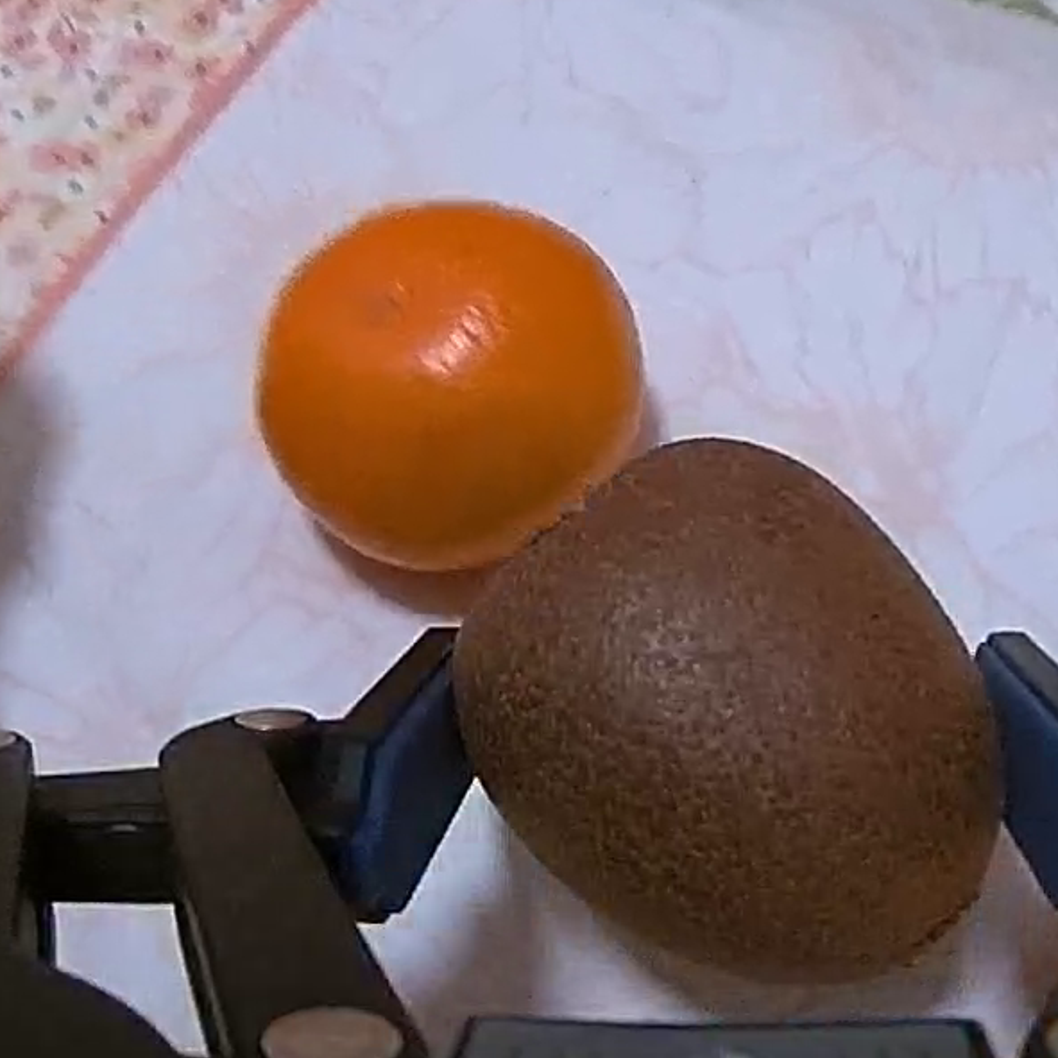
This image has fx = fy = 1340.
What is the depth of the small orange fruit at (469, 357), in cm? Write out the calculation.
True size ≈ 5.7 cm
Edge pixels: (294, 492), (598, 259)
Apparent size = √((598 - 294)² + (492 - 259)²) = 383 px
Depth = focal length × true size / apparent size = 1340 × 5.7 / 383 = 19.9 cm
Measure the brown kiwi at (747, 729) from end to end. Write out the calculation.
True size ≈ 4.6 cm
Edge pixels: (563, 879), (924, 586)
Apparent size = √((924 - 563)² + (879 - 586)²) = 465 px
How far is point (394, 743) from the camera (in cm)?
10.8
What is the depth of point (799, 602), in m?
0.124
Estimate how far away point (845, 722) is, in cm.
11.8
